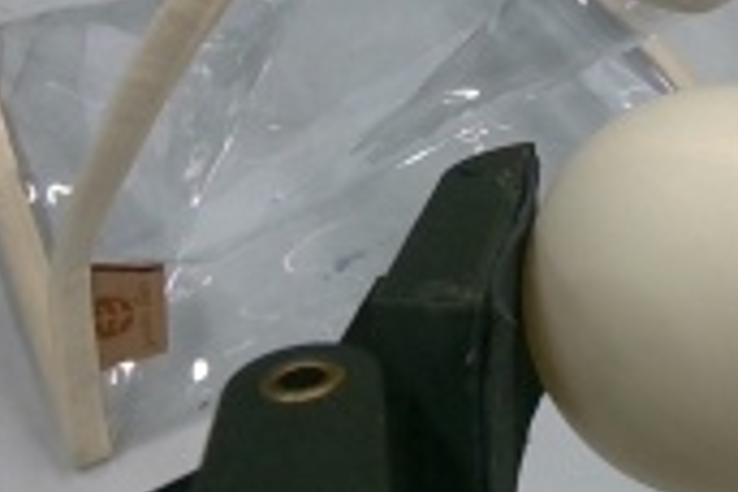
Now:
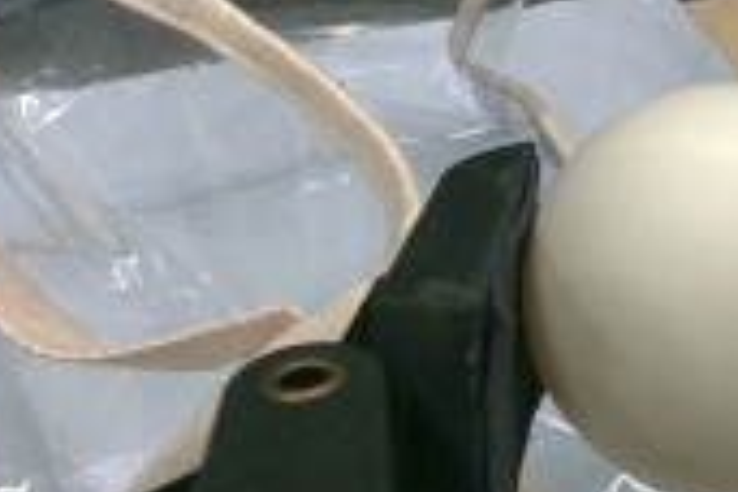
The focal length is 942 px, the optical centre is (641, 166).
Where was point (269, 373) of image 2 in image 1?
on the gripper
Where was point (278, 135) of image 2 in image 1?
out of view
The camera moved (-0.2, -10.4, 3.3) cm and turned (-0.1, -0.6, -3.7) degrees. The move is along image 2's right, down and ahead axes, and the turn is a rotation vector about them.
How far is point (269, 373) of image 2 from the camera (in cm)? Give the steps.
Match in image 1: it moves with the camera, so can't triangulate
Depth ≈ 6.7 cm
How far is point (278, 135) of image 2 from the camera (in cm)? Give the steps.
Match in image 1: out of view, so can't triangulate
Depth ≈ 39.2 cm
